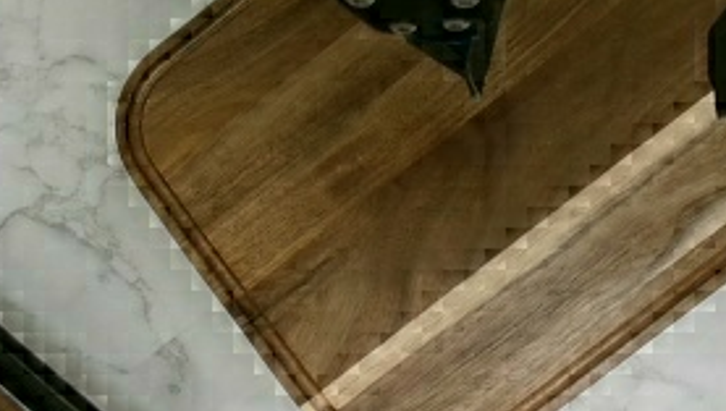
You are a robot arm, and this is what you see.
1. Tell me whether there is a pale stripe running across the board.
Yes, a pale stripe runs diagonally across the board.
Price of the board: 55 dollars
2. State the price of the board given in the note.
The board's price is 55 dollars.
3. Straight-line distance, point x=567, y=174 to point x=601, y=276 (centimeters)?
6.2cm
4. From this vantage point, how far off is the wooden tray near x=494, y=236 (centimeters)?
45.9cm
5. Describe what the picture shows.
A brown wooden board with a rounded corner and a grooved edge lies on a white marble-patterned surface, with dark gripper parts visible at the top.
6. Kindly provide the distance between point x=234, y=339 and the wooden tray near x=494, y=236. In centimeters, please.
16.7cm
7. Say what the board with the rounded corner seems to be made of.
Wood
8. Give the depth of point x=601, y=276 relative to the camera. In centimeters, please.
44.7cm
